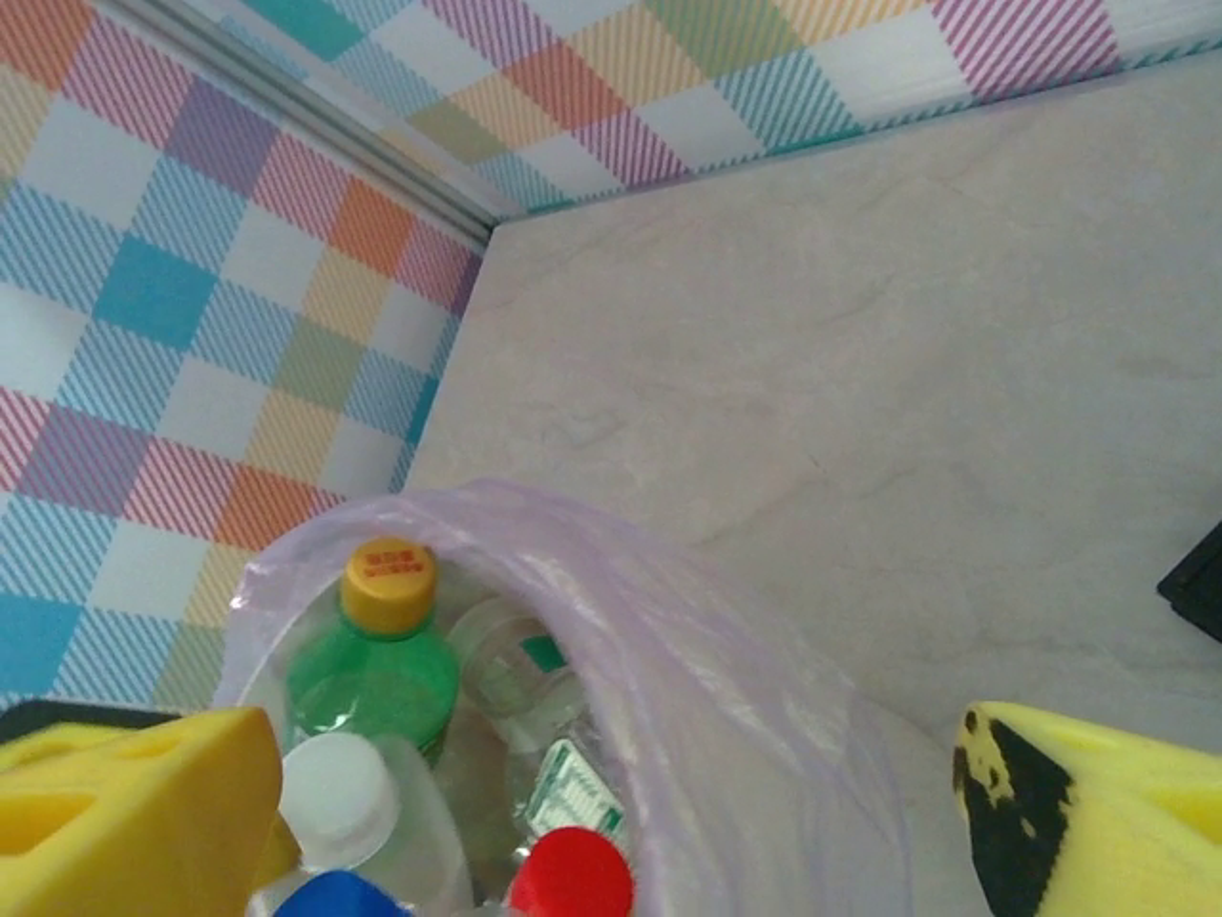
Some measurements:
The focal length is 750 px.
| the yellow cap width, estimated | 1 inch. |
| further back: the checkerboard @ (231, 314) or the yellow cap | The checkerboard. |
